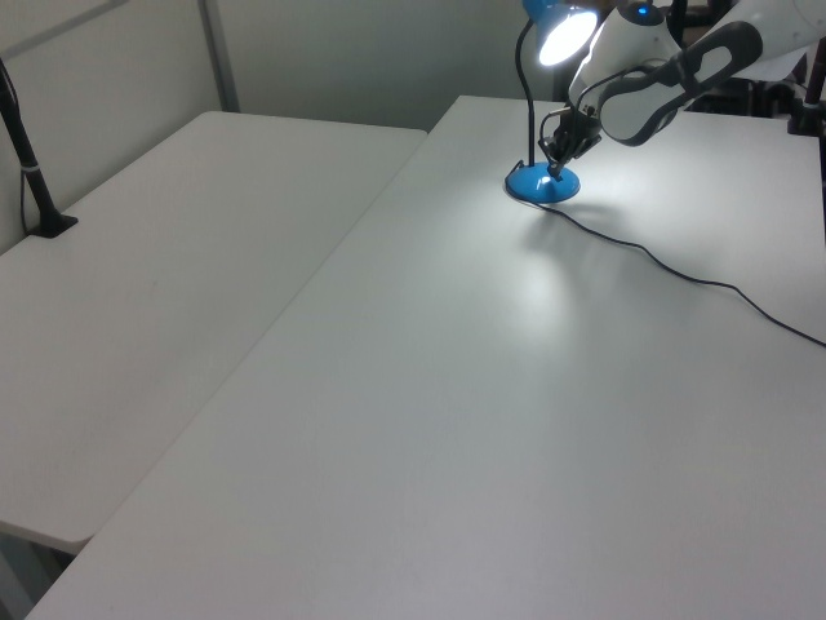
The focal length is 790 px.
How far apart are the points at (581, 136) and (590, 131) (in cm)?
1.7
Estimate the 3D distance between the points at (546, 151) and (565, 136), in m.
0.041
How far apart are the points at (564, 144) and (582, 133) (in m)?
0.052
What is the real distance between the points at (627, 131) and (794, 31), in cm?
24.5
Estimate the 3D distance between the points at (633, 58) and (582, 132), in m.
0.168
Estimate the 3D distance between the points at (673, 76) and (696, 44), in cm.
4.9
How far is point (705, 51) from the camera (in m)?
1.027
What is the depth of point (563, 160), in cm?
143.3
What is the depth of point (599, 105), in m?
1.168
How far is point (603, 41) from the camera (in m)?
1.190
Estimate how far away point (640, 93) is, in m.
1.106
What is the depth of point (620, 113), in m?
1.132
